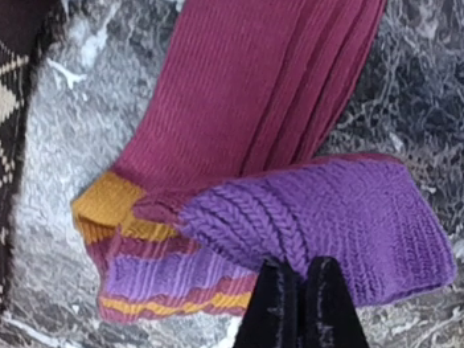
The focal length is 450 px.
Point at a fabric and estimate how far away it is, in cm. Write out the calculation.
Location: (276, 25)
Endpoints: (163, 70), (317, 146)
Size in pixels = sqrt((317 - 163)^2 + (146 - 70)^2) = 172 px
Actual size: about 6.7 cm
Depth = focal length * actual size / size in pixels = 450 * 6.7 / 172 = 17.5 cm
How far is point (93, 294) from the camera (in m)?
0.181
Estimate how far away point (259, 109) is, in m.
0.175
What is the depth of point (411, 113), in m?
0.195
